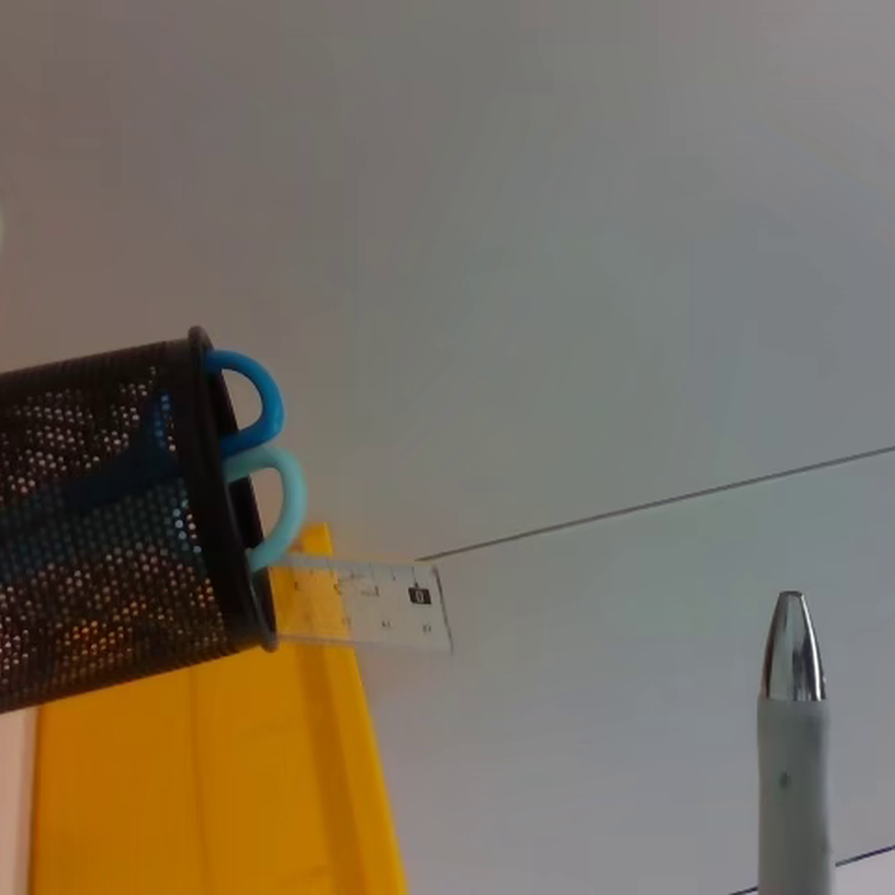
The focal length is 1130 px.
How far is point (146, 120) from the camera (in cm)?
36.2
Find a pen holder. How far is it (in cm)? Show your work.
Position in the image: (53, 562)
Endpoints: (32, 368), (104, 684)
Size in the image = sqrt((104 - 32)^2 + (684 - 368)^2) = 324 px
Physical size: about 7.4 cm
Depth = focal length * physical size / size in the image = 1130 * 7.4 / 324 = 25.8 cm
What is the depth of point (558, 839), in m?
0.699
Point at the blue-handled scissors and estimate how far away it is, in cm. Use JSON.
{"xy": [260, 459], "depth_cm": 25.4}
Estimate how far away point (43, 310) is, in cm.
39.1
